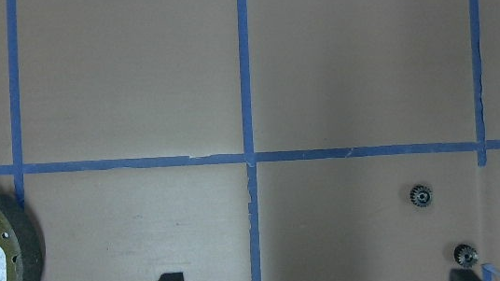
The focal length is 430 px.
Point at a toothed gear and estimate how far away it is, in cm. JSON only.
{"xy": [465, 254], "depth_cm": 44.6}
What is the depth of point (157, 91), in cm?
45.3
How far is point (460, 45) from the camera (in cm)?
45.7
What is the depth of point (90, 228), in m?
0.45
